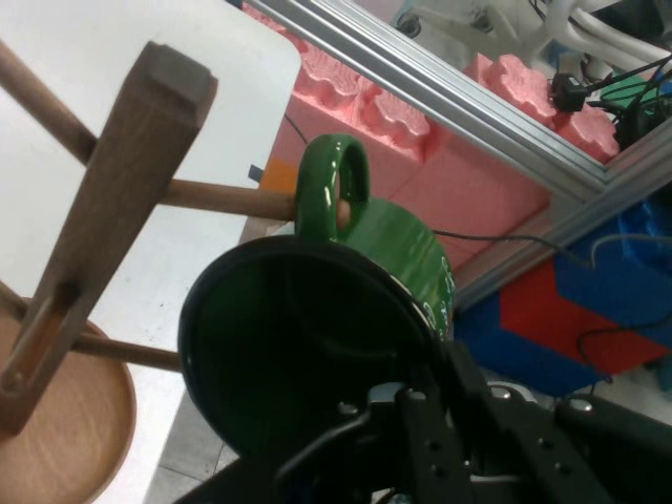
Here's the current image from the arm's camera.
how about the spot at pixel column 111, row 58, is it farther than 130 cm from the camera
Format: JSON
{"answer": false}

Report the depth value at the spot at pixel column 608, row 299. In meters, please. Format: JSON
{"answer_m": 1.152}

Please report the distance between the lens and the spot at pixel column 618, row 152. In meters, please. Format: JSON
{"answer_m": 1.146}

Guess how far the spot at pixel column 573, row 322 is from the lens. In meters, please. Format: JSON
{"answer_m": 1.226}

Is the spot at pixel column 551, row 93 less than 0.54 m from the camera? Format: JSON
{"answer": false}

